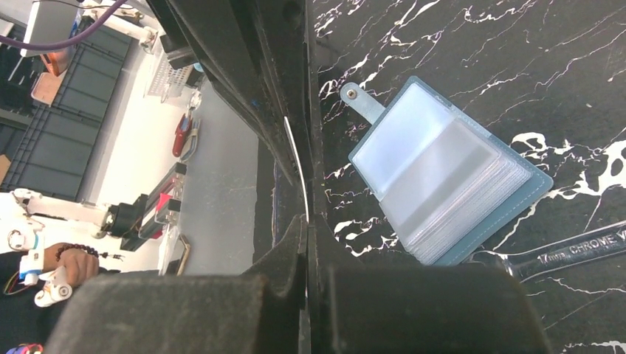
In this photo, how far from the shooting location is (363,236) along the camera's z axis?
12.15 inches

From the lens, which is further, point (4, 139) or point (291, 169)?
point (4, 139)

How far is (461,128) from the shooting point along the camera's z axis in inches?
9.30

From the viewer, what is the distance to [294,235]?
113 millimetres

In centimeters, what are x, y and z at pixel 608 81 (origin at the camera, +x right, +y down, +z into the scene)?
(17.9, -6.0, 19.2)

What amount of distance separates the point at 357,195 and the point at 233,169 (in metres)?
0.340

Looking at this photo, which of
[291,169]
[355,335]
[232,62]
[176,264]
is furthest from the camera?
[176,264]

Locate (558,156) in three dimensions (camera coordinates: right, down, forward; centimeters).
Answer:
(15.5, -1.5, 20.1)

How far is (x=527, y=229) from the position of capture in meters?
0.203

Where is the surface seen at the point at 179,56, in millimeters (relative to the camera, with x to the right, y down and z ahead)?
(-71, -66, 170)

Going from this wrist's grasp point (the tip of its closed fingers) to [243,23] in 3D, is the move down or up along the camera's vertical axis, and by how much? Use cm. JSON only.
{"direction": "up", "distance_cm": 7.9}

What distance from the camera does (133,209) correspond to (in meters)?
1.020

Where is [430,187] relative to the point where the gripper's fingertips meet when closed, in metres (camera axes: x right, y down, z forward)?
(0.091, -0.013, 0.093)

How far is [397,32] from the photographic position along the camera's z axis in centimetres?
35.5

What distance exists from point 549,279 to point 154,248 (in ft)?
3.263

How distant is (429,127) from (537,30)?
102 millimetres

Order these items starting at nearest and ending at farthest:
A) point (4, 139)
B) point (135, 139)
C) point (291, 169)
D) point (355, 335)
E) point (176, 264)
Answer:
point (355, 335), point (291, 169), point (176, 264), point (4, 139), point (135, 139)

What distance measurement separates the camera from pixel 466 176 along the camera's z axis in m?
0.220

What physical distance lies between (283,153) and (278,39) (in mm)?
51

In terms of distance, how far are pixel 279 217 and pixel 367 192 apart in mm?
159

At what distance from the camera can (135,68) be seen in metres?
2.528

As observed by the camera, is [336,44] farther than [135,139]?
No

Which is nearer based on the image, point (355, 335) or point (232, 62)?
point (355, 335)

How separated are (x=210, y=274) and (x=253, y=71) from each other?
0.496 meters

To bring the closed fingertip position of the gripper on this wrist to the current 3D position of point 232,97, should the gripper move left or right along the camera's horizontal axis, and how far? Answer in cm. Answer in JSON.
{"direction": "left", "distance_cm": 4.3}

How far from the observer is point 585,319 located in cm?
17.0

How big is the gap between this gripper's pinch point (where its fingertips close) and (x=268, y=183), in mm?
340
